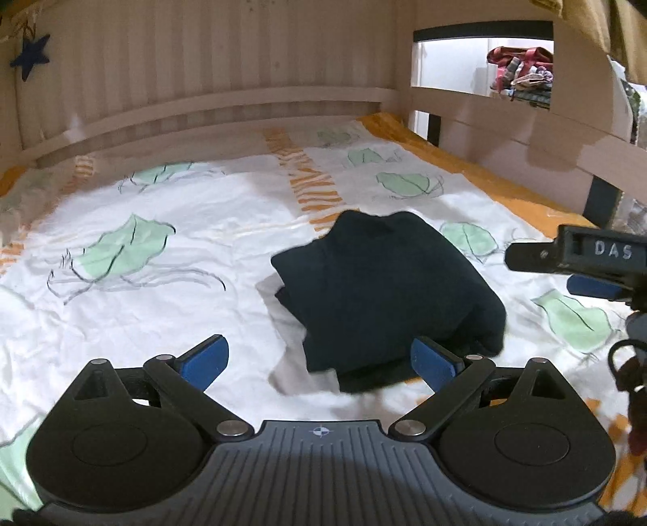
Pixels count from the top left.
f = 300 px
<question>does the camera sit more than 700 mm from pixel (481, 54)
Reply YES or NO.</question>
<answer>YES</answer>
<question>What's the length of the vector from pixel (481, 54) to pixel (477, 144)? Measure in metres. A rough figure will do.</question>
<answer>~0.95 m</answer>
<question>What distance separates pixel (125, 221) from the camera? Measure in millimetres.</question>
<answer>~576 mm</answer>
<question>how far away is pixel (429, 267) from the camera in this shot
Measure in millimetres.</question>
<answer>~304 mm</answer>
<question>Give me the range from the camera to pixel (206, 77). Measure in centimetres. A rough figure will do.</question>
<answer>~97 cm</answer>
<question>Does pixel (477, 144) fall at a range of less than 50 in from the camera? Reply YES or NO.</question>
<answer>YES</answer>
